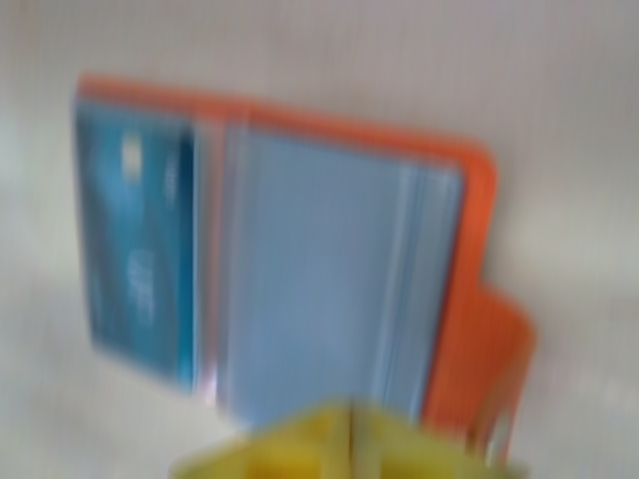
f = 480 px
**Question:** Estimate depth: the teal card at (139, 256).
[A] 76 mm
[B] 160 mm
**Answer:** [B] 160 mm

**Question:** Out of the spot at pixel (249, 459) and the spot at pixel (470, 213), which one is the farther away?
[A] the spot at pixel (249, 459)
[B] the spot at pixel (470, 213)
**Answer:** [B] the spot at pixel (470, 213)

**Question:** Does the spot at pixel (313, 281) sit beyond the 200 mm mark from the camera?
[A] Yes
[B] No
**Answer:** [B] No

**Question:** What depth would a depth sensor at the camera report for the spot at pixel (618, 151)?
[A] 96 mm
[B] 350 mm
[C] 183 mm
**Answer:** [A] 96 mm

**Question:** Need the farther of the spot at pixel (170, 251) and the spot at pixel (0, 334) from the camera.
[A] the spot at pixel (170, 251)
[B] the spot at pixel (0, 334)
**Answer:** [B] the spot at pixel (0, 334)

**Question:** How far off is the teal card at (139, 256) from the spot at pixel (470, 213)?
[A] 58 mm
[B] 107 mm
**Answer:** [B] 107 mm

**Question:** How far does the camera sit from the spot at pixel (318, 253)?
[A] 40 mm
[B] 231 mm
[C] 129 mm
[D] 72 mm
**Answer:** [C] 129 mm

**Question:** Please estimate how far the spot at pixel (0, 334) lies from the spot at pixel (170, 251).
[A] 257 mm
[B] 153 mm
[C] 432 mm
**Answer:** [B] 153 mm

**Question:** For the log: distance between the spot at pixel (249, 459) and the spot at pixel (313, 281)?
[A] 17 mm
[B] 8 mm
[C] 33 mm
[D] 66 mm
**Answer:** [D] 66 mm

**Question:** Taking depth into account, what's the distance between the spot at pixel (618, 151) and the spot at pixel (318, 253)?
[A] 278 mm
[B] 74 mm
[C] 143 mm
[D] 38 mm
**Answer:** [B] 74 mm

